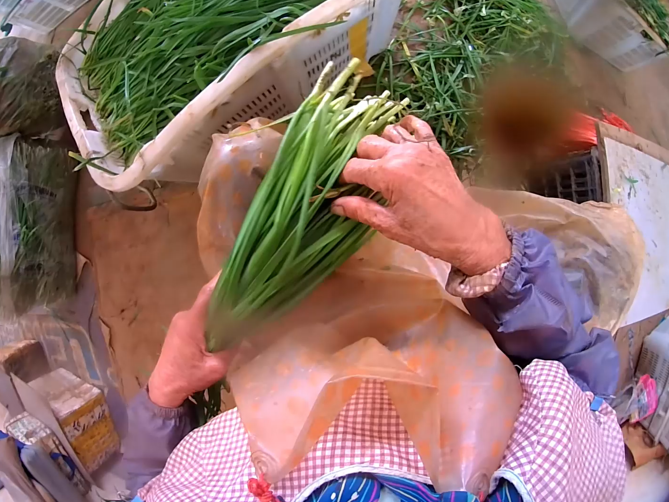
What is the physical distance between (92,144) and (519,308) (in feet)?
2.028

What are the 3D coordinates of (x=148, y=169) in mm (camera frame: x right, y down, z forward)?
(-258, -115, 335)

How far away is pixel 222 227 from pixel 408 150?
19.6cm

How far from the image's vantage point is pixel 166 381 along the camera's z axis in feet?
0.771

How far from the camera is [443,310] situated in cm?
26.3

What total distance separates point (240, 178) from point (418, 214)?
16.7 cm

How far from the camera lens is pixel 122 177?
1.076ft

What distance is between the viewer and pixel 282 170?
0.233m

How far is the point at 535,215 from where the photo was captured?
361mm

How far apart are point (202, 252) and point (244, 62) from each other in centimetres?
24.9

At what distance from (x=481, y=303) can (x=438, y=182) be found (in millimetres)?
111

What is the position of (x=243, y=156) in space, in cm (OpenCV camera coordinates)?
(-8.6, -9.2, 26.0)

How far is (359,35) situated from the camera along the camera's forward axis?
17.33 inches

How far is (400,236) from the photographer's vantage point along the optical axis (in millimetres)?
221

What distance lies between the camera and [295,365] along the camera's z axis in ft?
0.702

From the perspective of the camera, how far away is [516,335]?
21.5 cm

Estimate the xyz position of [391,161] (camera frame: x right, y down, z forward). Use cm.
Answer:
(4.2, -6.4, 20.1)
